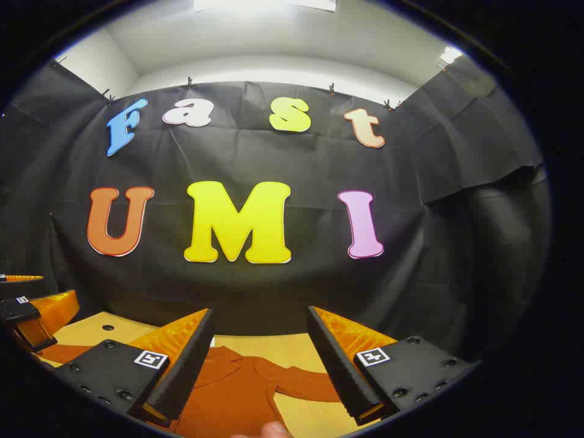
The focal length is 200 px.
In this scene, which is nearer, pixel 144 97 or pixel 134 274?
pixel 134 274

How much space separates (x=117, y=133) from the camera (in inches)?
21.51

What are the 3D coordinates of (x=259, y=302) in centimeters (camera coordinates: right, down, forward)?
(-10.2, 32.5, 60.3)

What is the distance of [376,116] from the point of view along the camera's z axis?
0.929 m

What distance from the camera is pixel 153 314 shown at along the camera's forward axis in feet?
1.687

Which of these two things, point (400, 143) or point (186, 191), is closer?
point (186, 191)

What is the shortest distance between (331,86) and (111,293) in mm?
1665

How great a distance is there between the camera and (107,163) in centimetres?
51.3

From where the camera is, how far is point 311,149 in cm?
78.9

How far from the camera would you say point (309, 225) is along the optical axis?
67.5 cm

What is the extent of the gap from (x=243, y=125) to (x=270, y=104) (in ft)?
0.699

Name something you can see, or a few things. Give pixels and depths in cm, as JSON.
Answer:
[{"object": "worktop", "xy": [295, 353], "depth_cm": 49.9}]

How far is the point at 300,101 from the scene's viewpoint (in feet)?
2.784

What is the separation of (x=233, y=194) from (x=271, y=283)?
366 mm

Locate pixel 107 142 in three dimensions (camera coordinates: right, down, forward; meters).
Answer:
(-0.826, -0.431, 0.521)

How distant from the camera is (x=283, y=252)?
0.632 meters

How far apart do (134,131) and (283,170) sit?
0.721 m

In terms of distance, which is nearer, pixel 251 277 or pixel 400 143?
pixel 251 277
